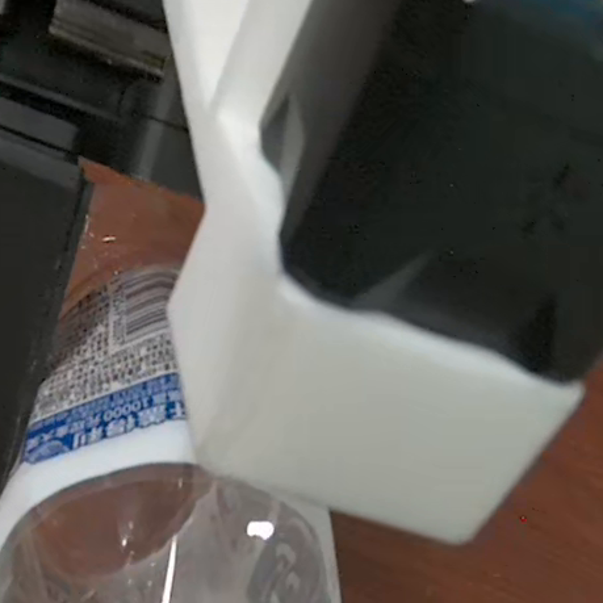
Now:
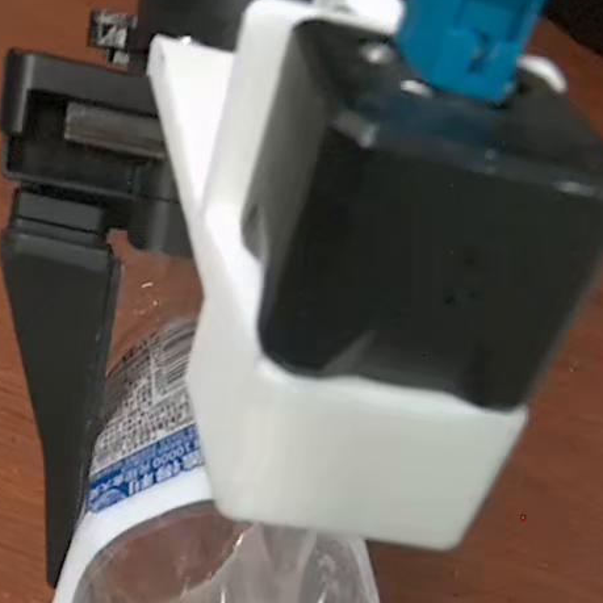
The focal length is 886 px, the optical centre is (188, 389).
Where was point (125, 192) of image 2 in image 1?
[110, 112]
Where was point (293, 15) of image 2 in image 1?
out of view
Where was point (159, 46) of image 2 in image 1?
out of view
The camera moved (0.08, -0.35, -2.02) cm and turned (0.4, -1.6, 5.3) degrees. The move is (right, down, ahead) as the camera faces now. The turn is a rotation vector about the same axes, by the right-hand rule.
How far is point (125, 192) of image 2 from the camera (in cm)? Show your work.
Match in image 1: (110, 112)
Lens distortion: small, but non-square pixels can throw off triangulation
Depth by eye ≈ 16.1 cm
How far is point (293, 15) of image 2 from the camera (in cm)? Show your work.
Match in image 1: out of view, so can't triangulate
Depth by eye ≈ 9.1 cm
